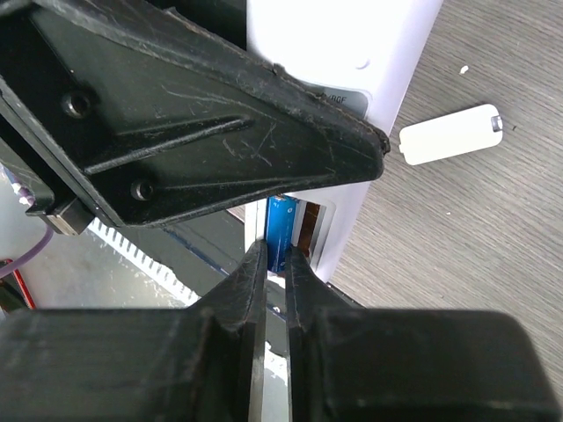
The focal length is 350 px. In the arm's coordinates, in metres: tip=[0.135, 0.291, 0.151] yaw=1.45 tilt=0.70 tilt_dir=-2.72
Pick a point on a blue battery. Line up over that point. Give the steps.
Blue battery: pixel (280, 211)
Where the gripper would land: (276, 252)
Error right in the picture ≈ 0.007 m
Error up in the picture ≈ 0.023 m
Picture right, in the arm's axes = (cos(yaw), sin(yaw)) = (cos(1.45), sin(1.45)) = (0.121, 0.993)
Picture up, in the arm's axes = (-sin(yaw), cos(yaw)) = (-0.993, 0.121)
Move = error right · picture right + error up · picture up = 0.007 · (0.121, 0.993) + 0.023 · (-0.993, 0.121) = (-0.022, 0.010) m
Target = tip + move = (0.135, 0.291) + (-0.022, 0.010) = (0.113, 0.301) m
Length of the move = √((-0.022)² + 0.010²) = 0.024 m
Lined up before the move (within 0.02 m)? 0.024 ≥ 0.02, so no
